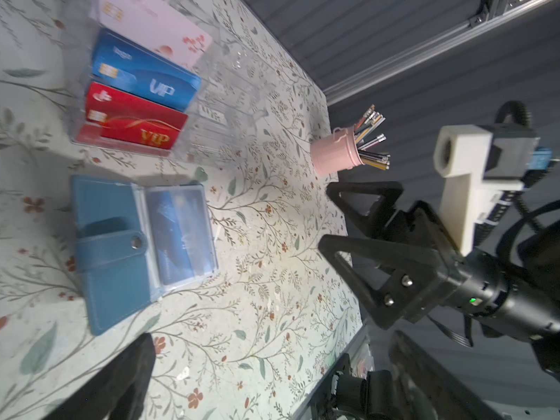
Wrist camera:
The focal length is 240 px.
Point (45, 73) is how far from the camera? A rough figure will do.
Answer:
19 cm
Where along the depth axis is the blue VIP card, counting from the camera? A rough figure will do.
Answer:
20 cm
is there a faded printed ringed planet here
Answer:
No
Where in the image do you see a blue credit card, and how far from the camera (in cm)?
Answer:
(175, 236), 23 cm
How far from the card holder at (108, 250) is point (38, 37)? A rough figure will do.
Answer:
18 cm
